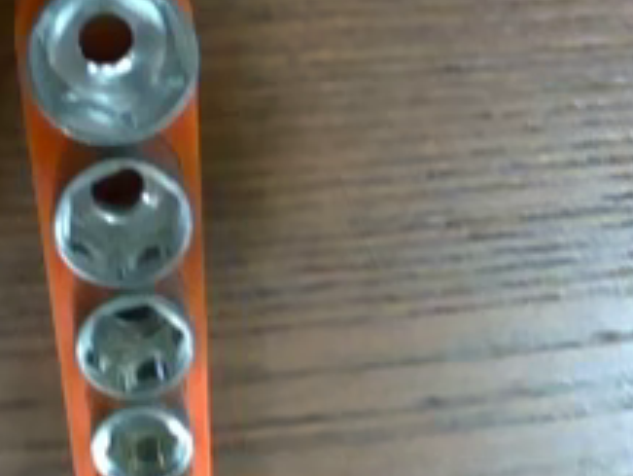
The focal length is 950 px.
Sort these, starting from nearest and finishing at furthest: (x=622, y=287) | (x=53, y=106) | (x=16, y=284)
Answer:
1. (x=53, y=106)
2. (x=16, y=284)
3. (x=622, y=287)

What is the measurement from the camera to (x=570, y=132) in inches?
4.82

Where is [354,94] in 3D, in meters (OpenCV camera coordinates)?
(0.004, -0.017, 0.114)

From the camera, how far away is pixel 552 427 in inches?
5.59

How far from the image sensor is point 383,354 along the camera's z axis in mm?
131

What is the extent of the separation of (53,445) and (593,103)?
0.08 meters

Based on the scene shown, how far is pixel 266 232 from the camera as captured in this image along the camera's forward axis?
119 mm

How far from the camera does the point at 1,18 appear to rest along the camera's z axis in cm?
10.0

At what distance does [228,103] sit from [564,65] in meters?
0.04

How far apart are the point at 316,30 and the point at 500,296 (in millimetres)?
45

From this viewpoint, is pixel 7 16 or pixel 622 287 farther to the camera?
pixel 622 287

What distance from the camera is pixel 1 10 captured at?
100 millimetres

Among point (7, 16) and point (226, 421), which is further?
point (226, 421)

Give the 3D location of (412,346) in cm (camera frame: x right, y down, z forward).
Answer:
(1.2, 1.4, 13.1)

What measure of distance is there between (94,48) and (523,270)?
6.7 centimetres

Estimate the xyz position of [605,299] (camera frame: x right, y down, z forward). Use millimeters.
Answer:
(38, 8, 134)

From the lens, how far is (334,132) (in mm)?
115

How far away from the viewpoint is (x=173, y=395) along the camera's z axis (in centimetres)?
10.4

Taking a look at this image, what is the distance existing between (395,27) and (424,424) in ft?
0.19

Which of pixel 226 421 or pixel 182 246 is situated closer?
pixel 182 246

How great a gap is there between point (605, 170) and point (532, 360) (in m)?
0.03

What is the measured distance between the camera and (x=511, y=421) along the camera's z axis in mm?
140

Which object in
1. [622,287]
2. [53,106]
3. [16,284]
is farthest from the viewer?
[622,287]
